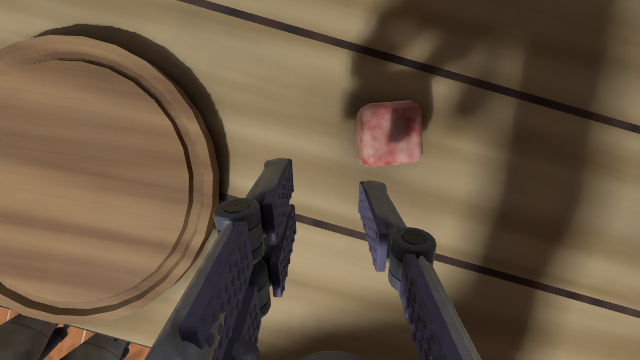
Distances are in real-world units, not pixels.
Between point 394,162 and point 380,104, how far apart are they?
0.136 feet

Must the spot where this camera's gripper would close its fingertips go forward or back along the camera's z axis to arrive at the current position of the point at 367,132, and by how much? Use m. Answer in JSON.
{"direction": "forward", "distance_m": 0.062}

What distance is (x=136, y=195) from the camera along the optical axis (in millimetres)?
220

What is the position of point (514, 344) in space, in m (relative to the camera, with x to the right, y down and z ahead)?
(0.170, 0.144, 0.243)

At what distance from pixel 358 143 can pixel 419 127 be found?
0.045 metres

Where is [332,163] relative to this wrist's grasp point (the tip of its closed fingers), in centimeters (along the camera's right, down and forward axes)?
(0.7, -3.0, 10.3)

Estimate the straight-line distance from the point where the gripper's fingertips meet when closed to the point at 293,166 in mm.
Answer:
110

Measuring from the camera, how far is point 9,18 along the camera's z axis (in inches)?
9.05

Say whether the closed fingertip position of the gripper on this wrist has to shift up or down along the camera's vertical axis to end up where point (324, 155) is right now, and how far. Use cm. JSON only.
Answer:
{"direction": "up", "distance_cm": 3.7}

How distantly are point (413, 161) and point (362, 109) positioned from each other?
5.2 cm

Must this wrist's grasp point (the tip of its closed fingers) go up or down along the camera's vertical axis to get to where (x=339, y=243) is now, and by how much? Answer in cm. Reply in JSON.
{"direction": "down", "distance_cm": 3.8}

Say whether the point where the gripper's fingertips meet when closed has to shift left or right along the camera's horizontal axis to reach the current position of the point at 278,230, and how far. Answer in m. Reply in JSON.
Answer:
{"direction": "left", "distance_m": 0.019}

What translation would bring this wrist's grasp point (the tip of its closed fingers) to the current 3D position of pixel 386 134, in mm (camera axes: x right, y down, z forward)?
(43, -48, 60)

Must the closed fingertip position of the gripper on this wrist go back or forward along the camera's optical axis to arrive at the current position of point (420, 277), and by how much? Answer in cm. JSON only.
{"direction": "back", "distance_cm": 5.1}

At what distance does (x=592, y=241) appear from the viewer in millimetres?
237

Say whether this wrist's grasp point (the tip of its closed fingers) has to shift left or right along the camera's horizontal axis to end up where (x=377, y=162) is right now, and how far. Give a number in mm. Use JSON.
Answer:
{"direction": "right", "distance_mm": 37}

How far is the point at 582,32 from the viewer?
0.227 metres

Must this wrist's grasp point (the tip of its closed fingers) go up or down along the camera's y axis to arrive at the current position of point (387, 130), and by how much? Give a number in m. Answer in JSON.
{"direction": "up", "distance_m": 0.050}

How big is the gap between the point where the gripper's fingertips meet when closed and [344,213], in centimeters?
10.8

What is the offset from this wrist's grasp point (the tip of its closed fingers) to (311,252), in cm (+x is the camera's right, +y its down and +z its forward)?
(-1.1, 4.6, 10.8)
